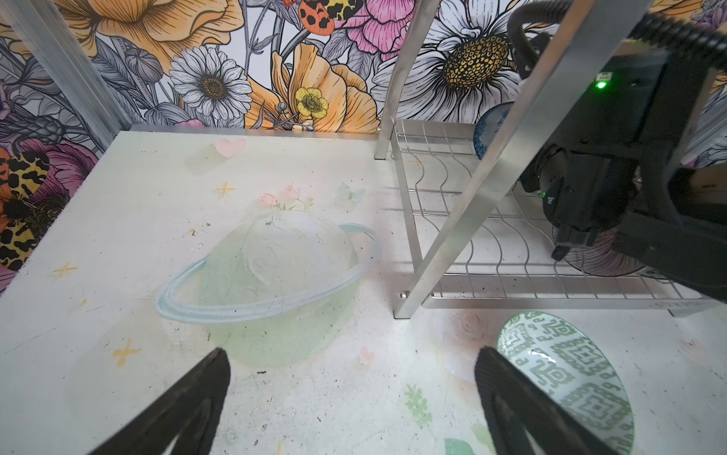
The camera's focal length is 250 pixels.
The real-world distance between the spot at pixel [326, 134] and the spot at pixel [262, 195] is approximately 19.4 cm.
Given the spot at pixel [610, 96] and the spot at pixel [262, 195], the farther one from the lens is the spot at pixel [262, 195].
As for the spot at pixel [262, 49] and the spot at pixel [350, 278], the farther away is the spot at pixel [262, 49].
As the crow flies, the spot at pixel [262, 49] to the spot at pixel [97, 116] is 31.2 cm.
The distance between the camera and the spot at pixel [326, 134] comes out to 51.4 cm.
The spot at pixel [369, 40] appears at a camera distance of 40.0 cm.
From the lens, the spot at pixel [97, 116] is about 44.0 cm away.
